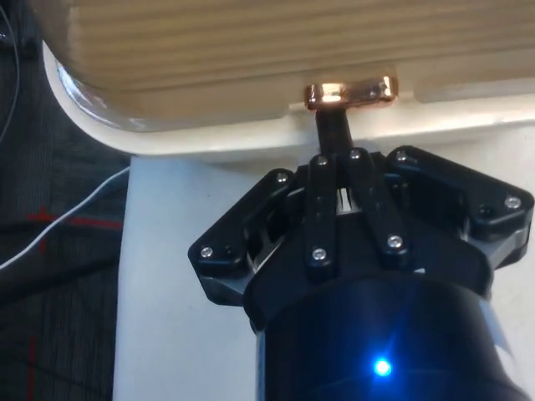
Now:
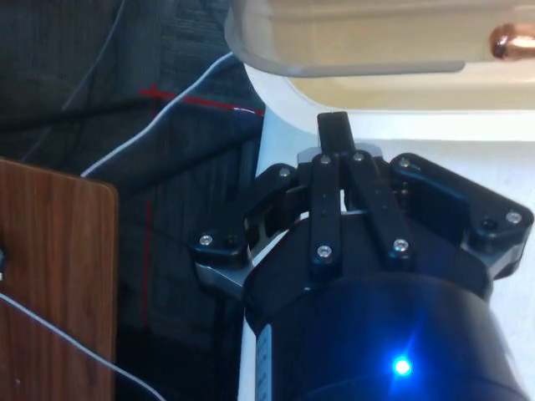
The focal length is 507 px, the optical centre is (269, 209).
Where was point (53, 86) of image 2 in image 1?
out of view
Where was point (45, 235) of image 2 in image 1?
out of view
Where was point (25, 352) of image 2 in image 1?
out of view
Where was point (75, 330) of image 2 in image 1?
out of view
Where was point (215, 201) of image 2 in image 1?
[109, 330]
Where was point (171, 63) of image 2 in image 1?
[63, 185]
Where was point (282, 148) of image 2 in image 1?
[146, 233]
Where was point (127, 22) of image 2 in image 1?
[16, 148]
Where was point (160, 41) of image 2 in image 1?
[50, 165]
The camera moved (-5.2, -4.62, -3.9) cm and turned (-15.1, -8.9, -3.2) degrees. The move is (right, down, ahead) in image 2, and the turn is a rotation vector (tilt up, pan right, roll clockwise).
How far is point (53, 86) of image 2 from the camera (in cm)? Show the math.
Match in image 1: out of view, so can't triangulate
Estimated depth ~ 150.9 cm
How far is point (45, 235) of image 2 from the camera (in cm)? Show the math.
Match in image 1: out of view, so can't triangulate
Estimated depth ~ 67.3 cm
